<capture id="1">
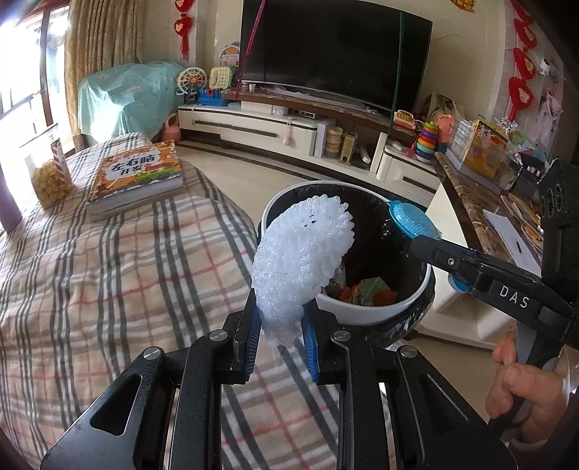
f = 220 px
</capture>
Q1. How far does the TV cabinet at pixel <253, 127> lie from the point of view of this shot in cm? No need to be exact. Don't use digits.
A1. One hundred thirty-two centimetres

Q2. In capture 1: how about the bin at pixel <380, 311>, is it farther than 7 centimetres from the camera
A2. Yes

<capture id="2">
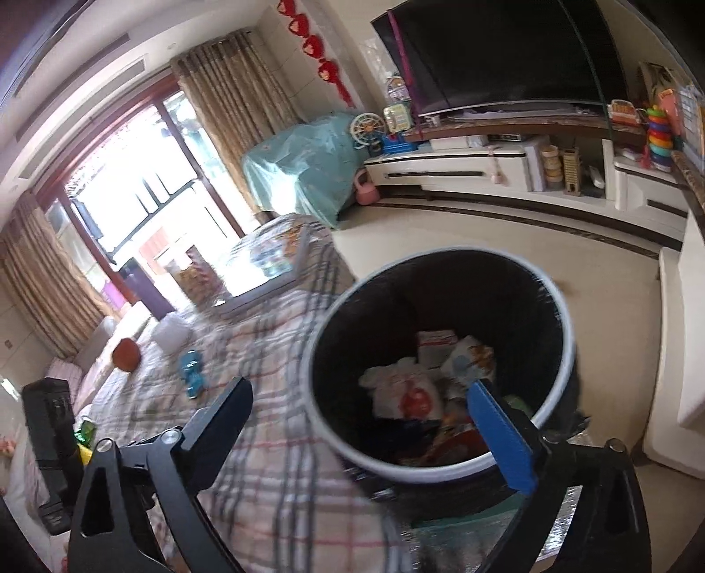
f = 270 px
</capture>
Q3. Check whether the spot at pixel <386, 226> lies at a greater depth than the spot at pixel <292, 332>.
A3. Yes

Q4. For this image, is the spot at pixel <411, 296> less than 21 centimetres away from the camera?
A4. No

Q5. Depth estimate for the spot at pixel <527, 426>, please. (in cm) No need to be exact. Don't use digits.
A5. Seven centimetres

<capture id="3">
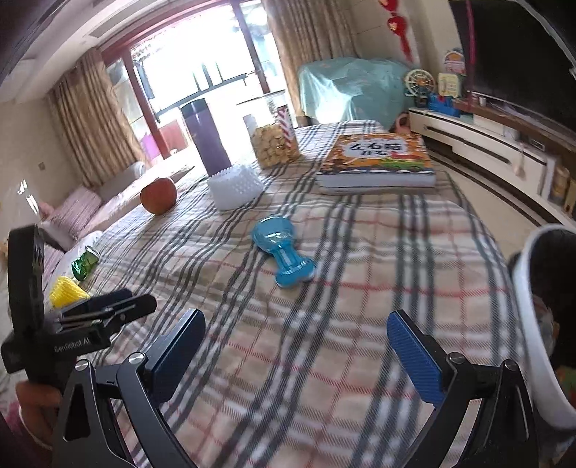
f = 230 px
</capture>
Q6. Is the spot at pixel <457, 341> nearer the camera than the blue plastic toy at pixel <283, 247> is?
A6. Yes

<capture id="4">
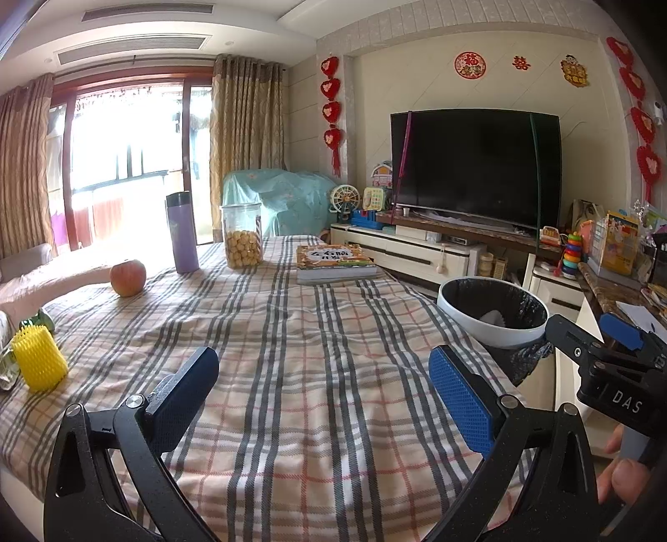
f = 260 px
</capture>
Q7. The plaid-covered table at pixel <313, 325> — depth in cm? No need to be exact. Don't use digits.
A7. Thirty-five centimetres

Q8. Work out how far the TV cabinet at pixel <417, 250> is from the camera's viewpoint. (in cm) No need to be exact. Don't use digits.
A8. One hundred fifty-five centimetres

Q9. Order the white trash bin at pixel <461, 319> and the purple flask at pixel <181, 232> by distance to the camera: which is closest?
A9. The white trash bin

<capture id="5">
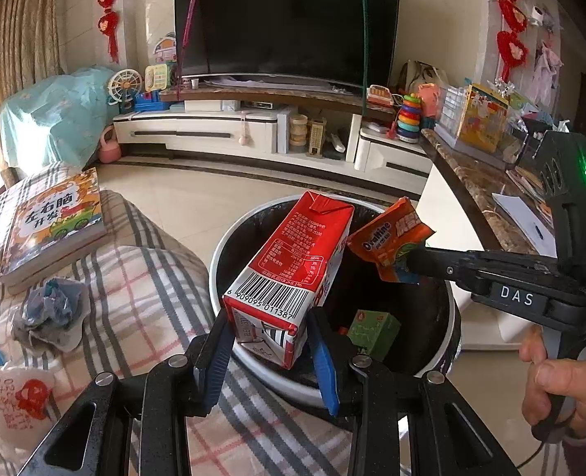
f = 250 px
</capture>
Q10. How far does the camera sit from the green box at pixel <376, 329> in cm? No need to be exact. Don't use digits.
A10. Twenty-four centimetres

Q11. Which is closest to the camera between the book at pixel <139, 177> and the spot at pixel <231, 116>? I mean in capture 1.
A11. The book at pixel <139, 177>

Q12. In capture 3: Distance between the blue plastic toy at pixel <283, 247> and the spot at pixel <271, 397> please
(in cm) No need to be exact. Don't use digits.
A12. Fourteen centimetres

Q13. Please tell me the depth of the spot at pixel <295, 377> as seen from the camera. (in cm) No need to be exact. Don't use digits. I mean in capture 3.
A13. Thirteen centimetres

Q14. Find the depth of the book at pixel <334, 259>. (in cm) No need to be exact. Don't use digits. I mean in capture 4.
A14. Fifty-five centimetres

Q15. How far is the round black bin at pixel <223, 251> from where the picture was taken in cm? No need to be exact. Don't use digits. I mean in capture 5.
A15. Nineteen centimetres

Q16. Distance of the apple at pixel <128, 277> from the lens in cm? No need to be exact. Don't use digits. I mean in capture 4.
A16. Forty-four centimetres

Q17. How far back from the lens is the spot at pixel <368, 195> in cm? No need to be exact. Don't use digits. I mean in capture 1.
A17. Thirty centimetres

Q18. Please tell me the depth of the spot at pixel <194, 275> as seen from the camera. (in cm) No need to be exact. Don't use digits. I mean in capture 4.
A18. Fifty-five centimetres

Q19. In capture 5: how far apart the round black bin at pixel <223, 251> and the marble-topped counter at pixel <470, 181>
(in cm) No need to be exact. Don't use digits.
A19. Sixty-one centimetres

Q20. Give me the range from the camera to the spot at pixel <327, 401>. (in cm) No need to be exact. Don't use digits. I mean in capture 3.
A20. Eleven centimetres

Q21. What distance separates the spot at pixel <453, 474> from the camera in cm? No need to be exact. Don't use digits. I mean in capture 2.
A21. Eleven centimetres

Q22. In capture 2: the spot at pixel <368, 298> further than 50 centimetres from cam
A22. No

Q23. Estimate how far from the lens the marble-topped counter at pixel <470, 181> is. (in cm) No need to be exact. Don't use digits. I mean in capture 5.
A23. Fifty-one centimetres

